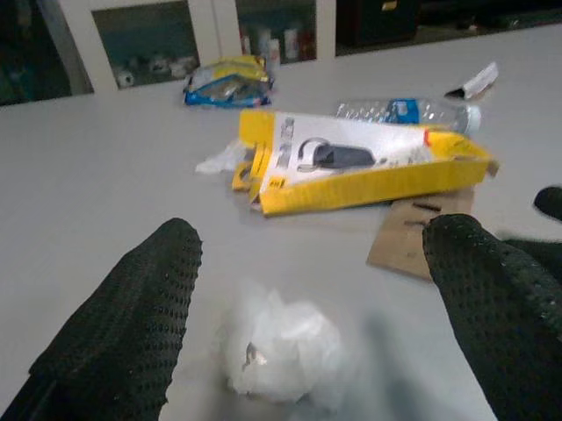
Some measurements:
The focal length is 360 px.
- From the camera, how far is the point at (464, 220)? (in m) Number only.
= 0.087
- Does the point at (159, 338) fall at a range of less than 0.047 m from the camera?
= no
- which is deeper the point at (263, 345) or the point at (133, 341)
= point at (263, 345)
- What depth would a depth sensor at the camera report for the point at (141, 61)? (in m) Number only.
= 0.950
- How far from the point at (133, 341) is the point at (263, 345)? (in m) Number only.
= 0.115
- Camera-to-point at (216, 100) range? (in m) Number only.
= 0.519
